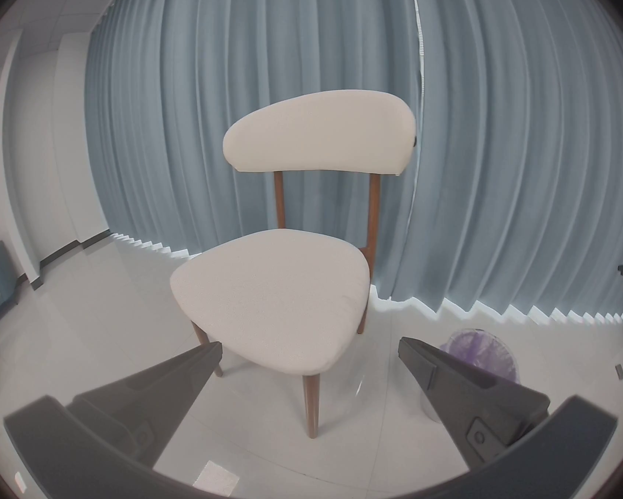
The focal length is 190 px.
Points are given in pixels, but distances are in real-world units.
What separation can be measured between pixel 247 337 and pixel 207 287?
14.6cm

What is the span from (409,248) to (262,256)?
1.908ft

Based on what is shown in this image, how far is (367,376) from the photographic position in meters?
0.571

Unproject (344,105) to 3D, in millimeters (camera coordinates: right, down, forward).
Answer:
(73, -314, 354)

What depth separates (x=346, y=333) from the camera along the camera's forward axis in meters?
0.254

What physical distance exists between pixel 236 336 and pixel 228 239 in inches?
36.75

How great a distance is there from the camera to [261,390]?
1.740ft

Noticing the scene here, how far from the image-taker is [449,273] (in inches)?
26.42

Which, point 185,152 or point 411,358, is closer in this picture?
point 411,358

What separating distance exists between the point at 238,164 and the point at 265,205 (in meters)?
0.416

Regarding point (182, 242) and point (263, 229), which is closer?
point (263, 229)

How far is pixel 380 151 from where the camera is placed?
34.2 cm

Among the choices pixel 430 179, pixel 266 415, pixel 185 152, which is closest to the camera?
pixel 266 415

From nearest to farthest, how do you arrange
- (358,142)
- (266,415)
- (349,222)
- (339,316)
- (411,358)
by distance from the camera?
(411,358)
(339,316)
(358,142)
(266,415)
(349,222)

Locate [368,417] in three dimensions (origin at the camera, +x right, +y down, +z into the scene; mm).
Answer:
(173, 503, 448)

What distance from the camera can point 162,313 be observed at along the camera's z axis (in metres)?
0.788

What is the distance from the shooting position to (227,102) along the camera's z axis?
66.4 centimetres

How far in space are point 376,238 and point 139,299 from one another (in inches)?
50.09

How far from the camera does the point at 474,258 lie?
2.222 ft

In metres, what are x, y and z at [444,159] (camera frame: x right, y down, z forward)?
(0.489, -0.326, 0.578)

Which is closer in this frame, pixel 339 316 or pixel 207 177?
pixel 339 316

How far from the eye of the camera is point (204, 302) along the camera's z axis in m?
0.297

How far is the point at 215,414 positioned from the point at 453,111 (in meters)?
1.280
